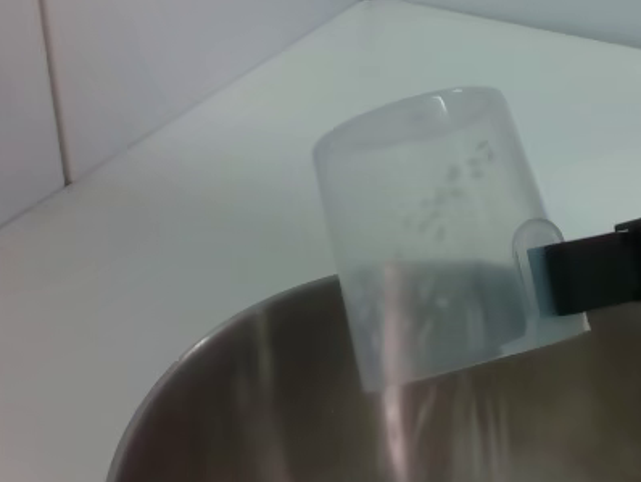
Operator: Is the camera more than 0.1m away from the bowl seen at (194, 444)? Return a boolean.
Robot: True
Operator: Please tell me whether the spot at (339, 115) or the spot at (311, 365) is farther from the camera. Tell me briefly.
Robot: The spot at (339, 115), by depth.
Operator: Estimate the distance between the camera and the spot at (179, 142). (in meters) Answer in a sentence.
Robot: It's about 0.637m away.
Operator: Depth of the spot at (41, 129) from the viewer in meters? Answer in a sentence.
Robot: It's 0.552m away.
